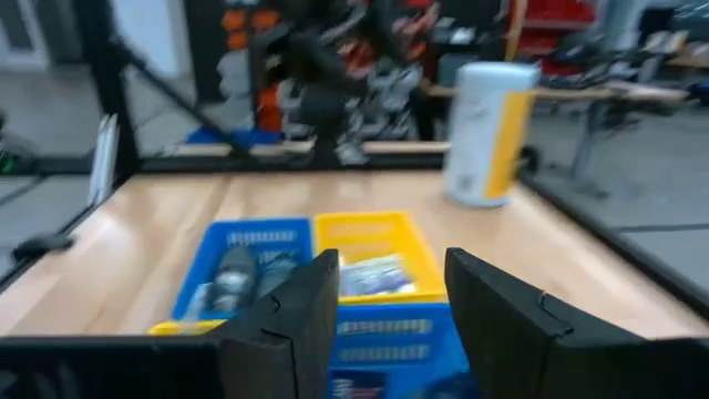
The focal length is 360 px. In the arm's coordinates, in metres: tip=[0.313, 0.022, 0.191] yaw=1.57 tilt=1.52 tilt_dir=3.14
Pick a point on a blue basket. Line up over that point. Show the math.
Blue basket: pixel (271, 236)
Where the gripper would land: below the picture
Gap right in the picture ≈ -0.106 m
Gap up in the picture ≈ 0.271 m
Picture right, in the arm's axes = (cos(yaw), sin(yaw)) = (cos(1.57), sin(1.57)) = (0.001, 1.000)
Picture up, in the arm's axes = (-sin(yaw), cos(yaw)) = (-1.000, 0.001)
Move = gap right * picture right + gap up * picture up = -0.106 * (0.001, 1.000) + 0.271 * (-1.000, 0.001) = (-0.271, -0.106) m
New position = tip + move = (0.313, 0.022) + (-0.271, -0.106) = (0.042, -0.084) m
Length of the move = sqrt((-0.271)^2 + (-0.106)^2) = 0.291 m
Lined up before the move (within 0.02 m)? 0.291 >= 0.02, so no
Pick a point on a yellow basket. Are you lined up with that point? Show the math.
Yellow basket: pixel (374, 234)
Where the gripper would land: below the picture
Gap right in the picture ≈ 0.014 m
Gap up in the picture ≈ 0.290 m
Picture right, in the arm's axes = (cos(yaw), sin(yaw)) = (cos(1.57), sin(1.57)) = (0.001, 1.000)
Picture up, in the arm's axes = (-sin(yaw), cos(yaw)) = (-1.000, 0.001)
Move = gap right * picture right + gap up * picture up = 0.014 * (0.001, 1.000) + 0.290 * (-1.000, 0.001) = (-0.290, 0.014) m
New position = tip + move = (0.313, 0.022) + (-0.290, 0.014) = (0.023, 0.036) m
Length of the move = sqrt((-0.290)^2 + 0.014^2) = 0.290 m
Lined up (within 0.02 m)? 0.290 >= 0.02, so no
